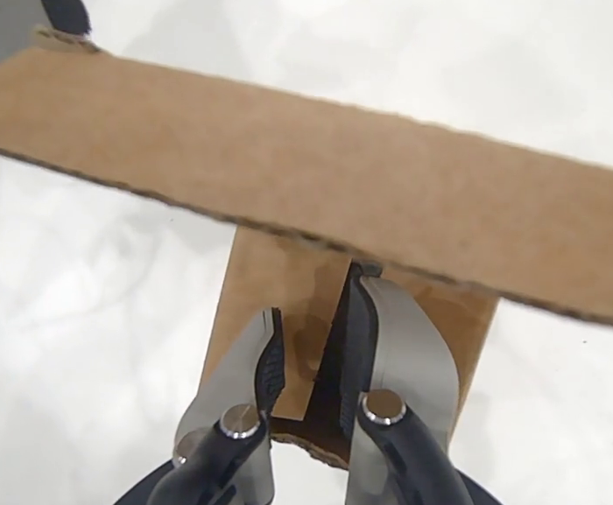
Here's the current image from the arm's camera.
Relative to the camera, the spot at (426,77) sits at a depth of 199 millimeters.
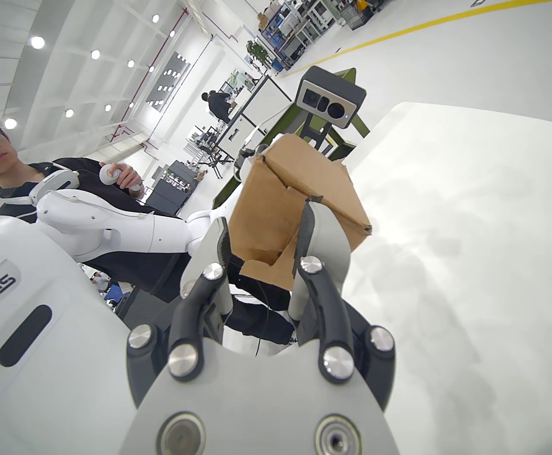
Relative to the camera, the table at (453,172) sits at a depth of 374 millimeters.
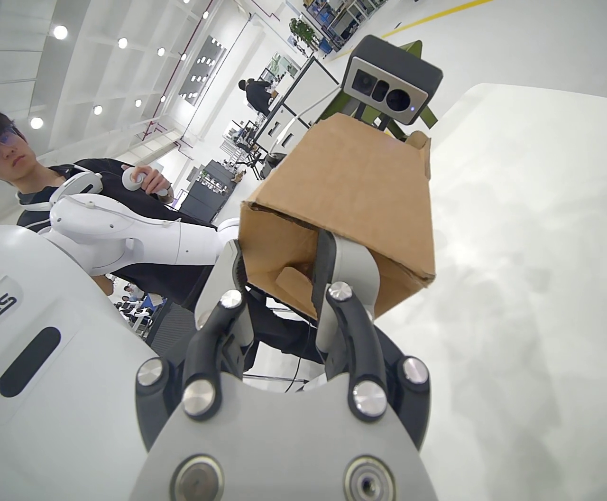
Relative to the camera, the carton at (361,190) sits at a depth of 127 millimeters.
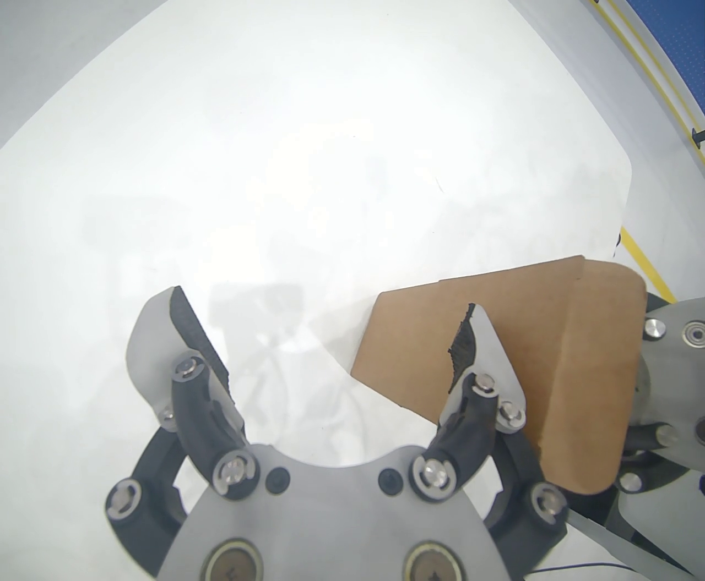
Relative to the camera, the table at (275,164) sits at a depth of 222 millimeters.
